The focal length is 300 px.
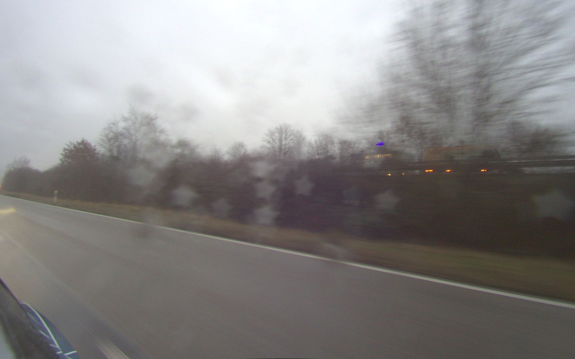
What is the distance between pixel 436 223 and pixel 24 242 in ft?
37.6

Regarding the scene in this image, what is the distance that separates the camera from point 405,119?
411 inches

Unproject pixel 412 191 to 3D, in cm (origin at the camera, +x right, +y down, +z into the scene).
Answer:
(450, 46, 1038)

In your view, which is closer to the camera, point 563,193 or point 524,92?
point 563,193

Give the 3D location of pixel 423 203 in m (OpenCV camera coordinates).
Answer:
(4.97, 0.87, 10.54)

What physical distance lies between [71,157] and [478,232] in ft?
142

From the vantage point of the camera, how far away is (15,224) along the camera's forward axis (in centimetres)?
1134

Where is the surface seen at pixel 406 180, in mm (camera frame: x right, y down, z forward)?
(4517, 68, 10946)

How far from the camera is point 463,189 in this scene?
32.2ft

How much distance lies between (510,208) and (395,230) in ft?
10.8

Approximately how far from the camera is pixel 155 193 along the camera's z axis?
20.9 meters

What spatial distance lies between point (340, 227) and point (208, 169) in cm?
1020

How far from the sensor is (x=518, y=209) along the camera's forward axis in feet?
25.5

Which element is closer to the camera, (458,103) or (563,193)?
(563,193)

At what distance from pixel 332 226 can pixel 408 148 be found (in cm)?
390

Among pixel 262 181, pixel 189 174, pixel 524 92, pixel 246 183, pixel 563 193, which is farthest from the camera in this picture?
pixel 189 174

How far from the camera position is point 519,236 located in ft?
24.7

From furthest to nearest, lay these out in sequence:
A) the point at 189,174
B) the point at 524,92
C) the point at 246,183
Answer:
the point at 189,174
the point at 246,183
the point at 524,92

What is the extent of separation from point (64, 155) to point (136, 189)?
68.0ft

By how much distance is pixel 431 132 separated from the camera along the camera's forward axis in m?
10.2

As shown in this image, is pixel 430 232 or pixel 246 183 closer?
pixel 430 232

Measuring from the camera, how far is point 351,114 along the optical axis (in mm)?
11605

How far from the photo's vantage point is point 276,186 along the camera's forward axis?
13144 millimetres
